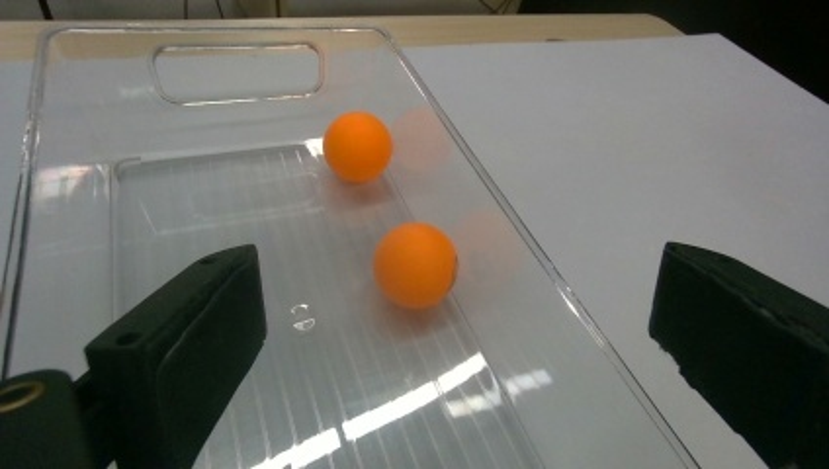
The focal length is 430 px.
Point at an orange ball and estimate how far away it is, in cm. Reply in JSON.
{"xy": [358, 137], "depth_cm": 23.1}
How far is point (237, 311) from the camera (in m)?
0.077
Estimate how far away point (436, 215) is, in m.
0.260
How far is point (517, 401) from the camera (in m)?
0.196
